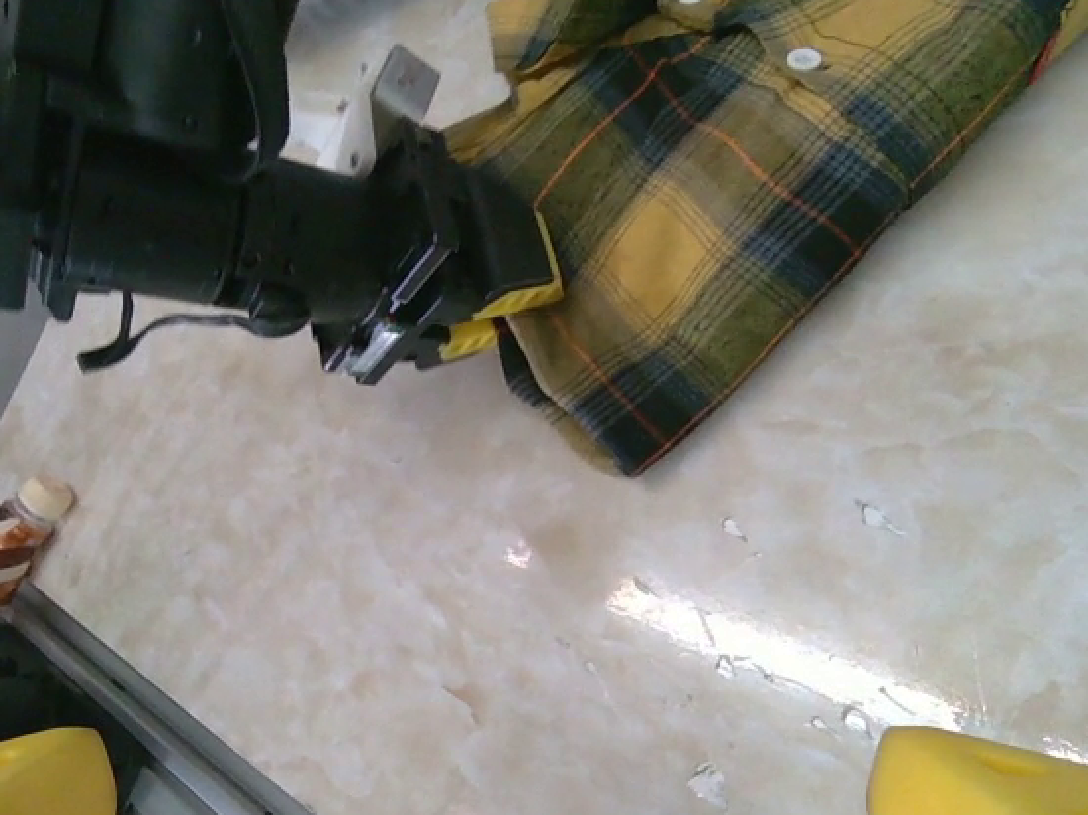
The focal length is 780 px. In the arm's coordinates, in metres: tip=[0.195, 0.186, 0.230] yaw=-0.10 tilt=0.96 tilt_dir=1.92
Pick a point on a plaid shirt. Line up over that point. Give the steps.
Plaid shirt: at (713, 173)
Going straight down, the gripper lands at: (820, 773)
Error right in the image ≈ 0.003 m
Error up in the image ≈ 0.222 m
Image right, in the arm's axes = (cos(yaw), sin(yaw)) = (cos(-0.10), sin(-0.10)) = (0.995, -0.100)
Image up, in the arm's axes = (-sin(yaw), cos(yaw)) = (0.100, 0.995)
Move = error right × image right + error up × image up = 0.003 × (0.995, -0.100) + 0.222 × (0.100, 0.995) = (0.025, 0.221) m
New position = tip + move = (0.195, 0.186) + (0.025, 0.221) = (0.220, 0.407) m
Length of the move = √(0.025² + 0.221²) = 0.222 m
Lined up already (within 0.02 m)? 0.222 ≥ 0.02, so no
